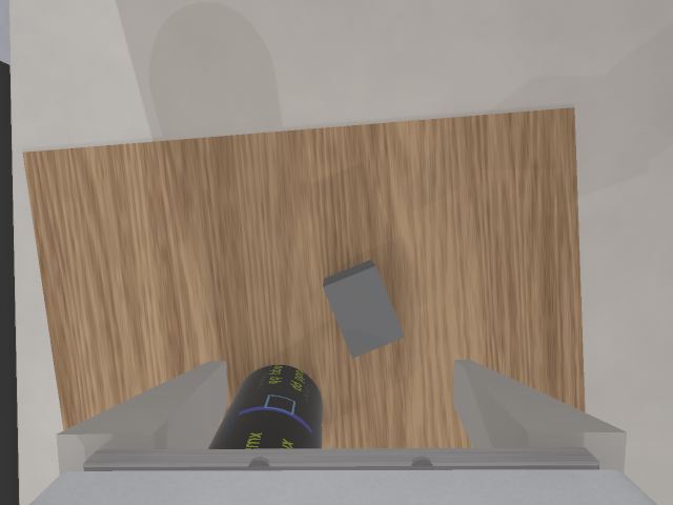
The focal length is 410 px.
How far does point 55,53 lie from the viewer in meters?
0.288

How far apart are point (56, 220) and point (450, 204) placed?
28.8 cm

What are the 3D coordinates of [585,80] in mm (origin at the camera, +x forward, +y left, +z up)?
(299, -182, 126)

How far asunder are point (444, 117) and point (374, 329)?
0.530 ft

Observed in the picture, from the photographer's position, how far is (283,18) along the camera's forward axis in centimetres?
29.0

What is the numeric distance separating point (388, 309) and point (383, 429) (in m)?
0.109

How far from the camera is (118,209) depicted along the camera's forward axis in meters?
0.297

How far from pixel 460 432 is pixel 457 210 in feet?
0.562

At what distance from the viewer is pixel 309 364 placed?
309 millimetres

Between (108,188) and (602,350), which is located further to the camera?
(602,350)

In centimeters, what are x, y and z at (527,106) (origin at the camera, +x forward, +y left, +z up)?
(29.9, -14.0, 10.7)

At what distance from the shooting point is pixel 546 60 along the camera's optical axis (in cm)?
29.7

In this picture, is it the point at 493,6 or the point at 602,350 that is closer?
the point at 493,6

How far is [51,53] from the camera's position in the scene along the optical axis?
0.288 meters

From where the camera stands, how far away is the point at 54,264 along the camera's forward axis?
0.299 metres

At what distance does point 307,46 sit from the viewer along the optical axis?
0.958ft
